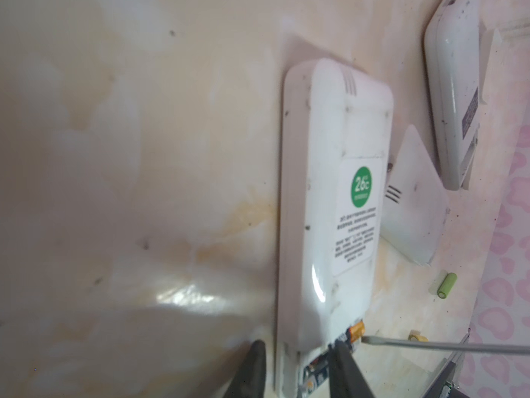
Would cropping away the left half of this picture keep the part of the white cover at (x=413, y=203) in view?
yes
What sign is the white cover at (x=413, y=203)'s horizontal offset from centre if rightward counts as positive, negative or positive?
positive
